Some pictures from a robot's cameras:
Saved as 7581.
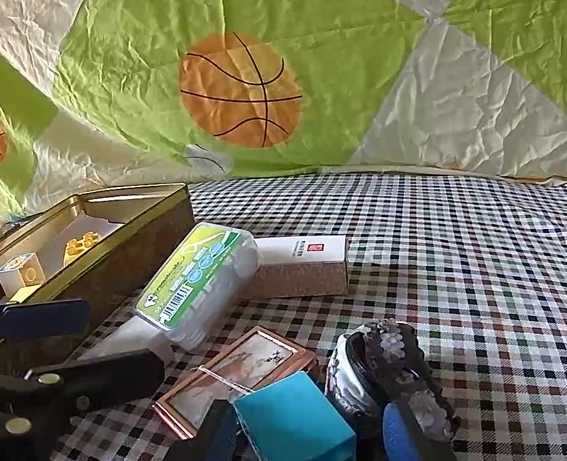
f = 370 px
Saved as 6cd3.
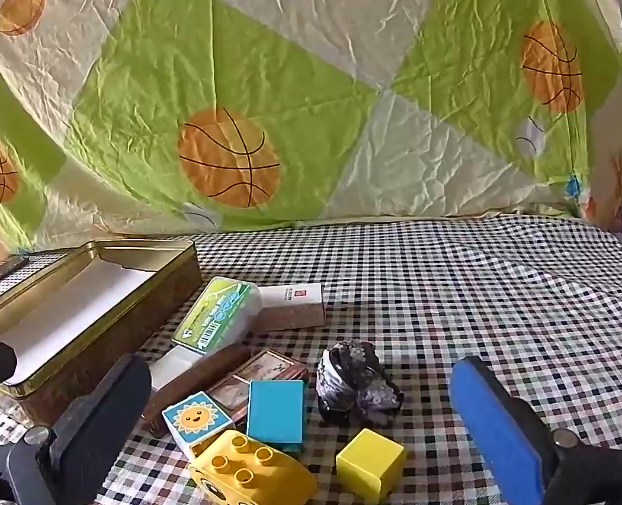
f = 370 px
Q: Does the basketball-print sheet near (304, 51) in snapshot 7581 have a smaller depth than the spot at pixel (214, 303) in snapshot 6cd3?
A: No
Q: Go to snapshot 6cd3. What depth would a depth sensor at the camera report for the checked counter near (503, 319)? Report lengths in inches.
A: Approximately 11.8 inches
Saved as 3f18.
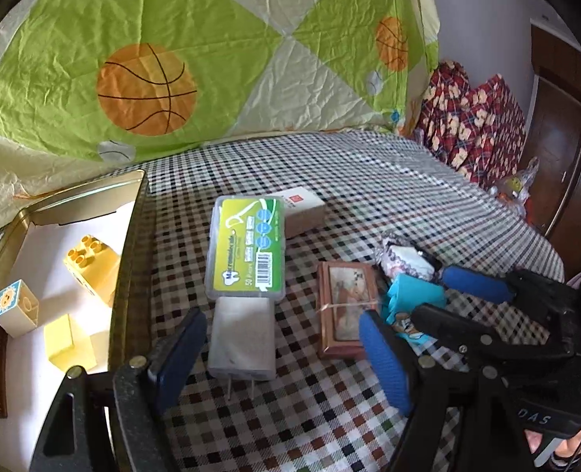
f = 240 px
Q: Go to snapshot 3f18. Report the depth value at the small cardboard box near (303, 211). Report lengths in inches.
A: Approximately 8.4 inches
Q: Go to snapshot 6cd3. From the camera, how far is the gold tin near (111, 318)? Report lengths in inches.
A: Approximately 10.8 inches
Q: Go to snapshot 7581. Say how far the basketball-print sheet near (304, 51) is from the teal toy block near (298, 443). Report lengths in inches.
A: Approximately 16.3 inches
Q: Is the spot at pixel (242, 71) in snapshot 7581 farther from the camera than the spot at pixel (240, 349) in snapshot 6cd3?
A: Yes
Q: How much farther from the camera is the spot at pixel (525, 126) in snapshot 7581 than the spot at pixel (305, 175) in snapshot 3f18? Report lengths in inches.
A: 2.2 inches
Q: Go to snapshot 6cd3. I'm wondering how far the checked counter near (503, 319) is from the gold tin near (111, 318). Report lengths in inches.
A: Approximately 13.8 inches
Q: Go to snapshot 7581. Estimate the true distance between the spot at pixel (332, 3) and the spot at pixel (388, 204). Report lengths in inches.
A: Approximately 9.9 inches
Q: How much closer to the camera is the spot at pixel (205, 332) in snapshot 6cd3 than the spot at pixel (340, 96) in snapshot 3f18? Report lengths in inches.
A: 6.8 inches
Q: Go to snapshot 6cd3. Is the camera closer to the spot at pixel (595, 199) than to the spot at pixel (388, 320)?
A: No
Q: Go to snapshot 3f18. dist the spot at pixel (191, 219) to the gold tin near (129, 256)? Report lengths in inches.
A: Approximately 4.3 inches
